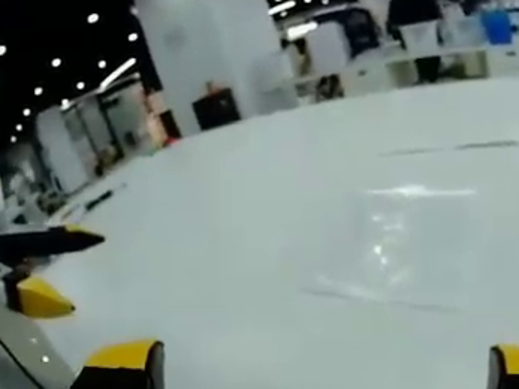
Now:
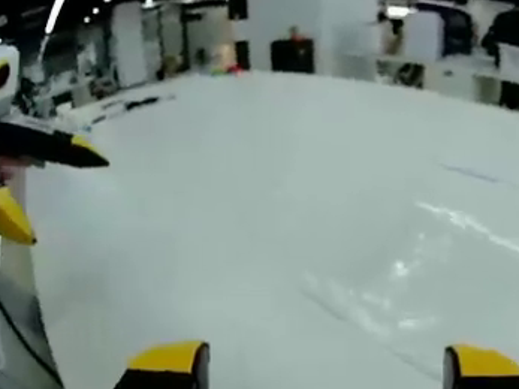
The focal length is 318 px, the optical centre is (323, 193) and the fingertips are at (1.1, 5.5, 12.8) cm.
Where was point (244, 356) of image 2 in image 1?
[266, 358]
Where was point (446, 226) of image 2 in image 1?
[400, 202]
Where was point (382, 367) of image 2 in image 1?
[391, 320]
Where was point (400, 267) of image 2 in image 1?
[373, 246]
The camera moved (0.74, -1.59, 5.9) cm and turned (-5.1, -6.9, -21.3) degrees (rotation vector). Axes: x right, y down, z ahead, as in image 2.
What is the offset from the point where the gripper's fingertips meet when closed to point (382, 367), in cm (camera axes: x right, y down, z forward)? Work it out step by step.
Match in image 1: (391, 320)
Lens distortion: too large to triangulate
Depth by eye: about 20.2 cm
Right of the camera: about 4.3 cm
Down from the camera: about 12.6 cm
Offset = (right, down, depth) - fingertips = (4.3, 12.6, 20.2) - (1.1, 5.5, 12.8) = (3.2, 7.1, 7.4) cm
Between the fingers? no
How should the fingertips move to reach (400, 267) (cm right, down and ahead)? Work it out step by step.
Match in image 1: (373, 246)
Lens distortion: small
Without the rotation = (373, 246) rotated by (5.1, 6.9, 21.3) degrees = (393, 240)
Parallax in y = 240 - 267 = -27 px
Pixels from centre = 240 - 193 = 47 px
Depth = (focal length * move down - pixels from centre * move ahead) / parallax = (318 * (-1.59) - 47 * 5.9) / (-27) = (-505.62 - 277.3) / (-27) = -782.92 / (-27) = 29.0 cm
Right of the camera: about 7.3 cm
Down from the camera: about 7.0 cm
Offset = (right, down, depth) - fingertips = (7.3, 7.0, 29.0) - (1.1, 5.5, 12.8) = (6.2, 1.5, 16.2) cm
Between the fingers? no
